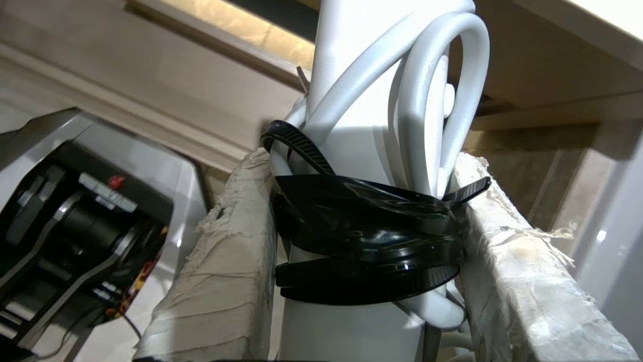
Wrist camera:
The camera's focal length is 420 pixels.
The actual distance between the spot at pixel (580, 264) and the spot at pixel (107, 4) is close to 95.9 centimetres.
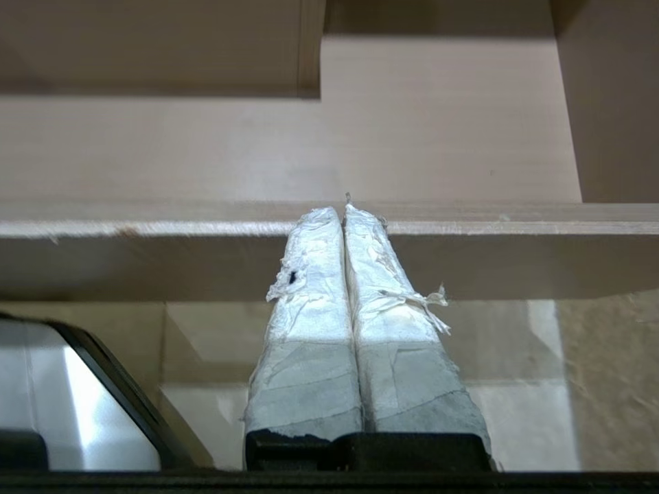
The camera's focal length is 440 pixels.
The actual distance between the open drawer at (204, 226) and the spot at pixel (513, 164) is close to 34.9 centimetres.
